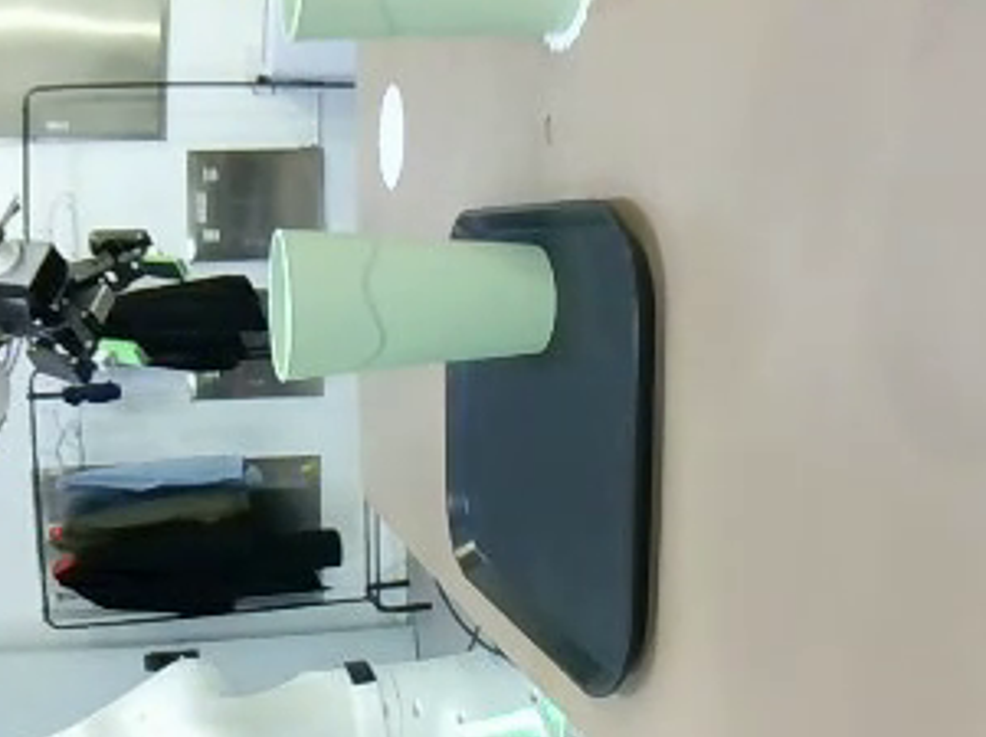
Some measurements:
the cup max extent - 0.165 m
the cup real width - 0.072 m
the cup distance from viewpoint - 0.649 m
